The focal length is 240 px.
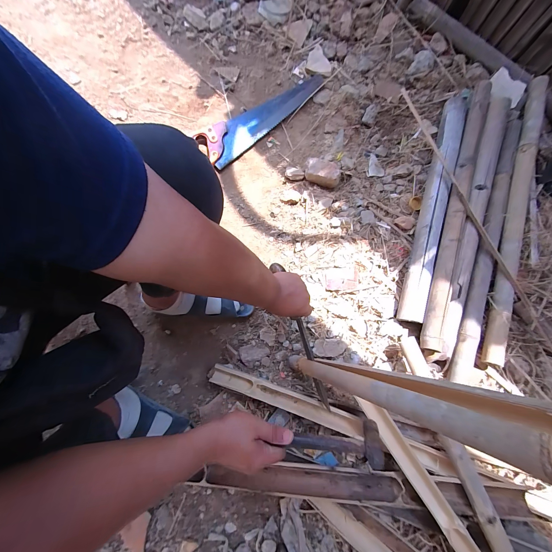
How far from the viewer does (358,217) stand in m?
0.695

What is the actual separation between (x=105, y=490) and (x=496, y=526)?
2.226 ft

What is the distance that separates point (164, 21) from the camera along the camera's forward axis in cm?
86.5

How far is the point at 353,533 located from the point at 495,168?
3.279ft

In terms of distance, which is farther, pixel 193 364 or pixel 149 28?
pixel 149 28

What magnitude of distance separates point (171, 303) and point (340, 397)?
1.483 ft

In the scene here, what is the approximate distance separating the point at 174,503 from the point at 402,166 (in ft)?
3.585

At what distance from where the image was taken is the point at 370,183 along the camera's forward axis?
0.749 metres

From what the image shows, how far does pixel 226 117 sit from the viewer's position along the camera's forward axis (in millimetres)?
782

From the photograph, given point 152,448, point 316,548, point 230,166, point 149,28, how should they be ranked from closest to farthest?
1. point 152,448
2. point 316,548
3. point 230,166
4. point 149,28

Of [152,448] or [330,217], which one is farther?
[330,217]

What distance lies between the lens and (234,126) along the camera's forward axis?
0.757 metres

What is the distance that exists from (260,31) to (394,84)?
0.496m

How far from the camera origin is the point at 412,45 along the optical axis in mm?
844

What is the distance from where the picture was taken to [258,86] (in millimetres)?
827

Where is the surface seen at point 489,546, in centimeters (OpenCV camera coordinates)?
(40.9, 51.7, 46.3)

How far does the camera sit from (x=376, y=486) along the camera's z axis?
0.504m

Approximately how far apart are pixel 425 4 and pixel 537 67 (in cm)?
43.1

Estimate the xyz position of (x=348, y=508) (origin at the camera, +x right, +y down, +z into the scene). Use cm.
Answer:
(15.7, 50.2, 52.3)

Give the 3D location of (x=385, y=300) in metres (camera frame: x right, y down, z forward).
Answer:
(0.292, 0.064, 0.646)

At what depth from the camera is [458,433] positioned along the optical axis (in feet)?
0.651

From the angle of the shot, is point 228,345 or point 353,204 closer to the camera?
point 228,345

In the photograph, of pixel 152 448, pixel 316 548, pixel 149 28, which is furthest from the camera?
pixel 149 28
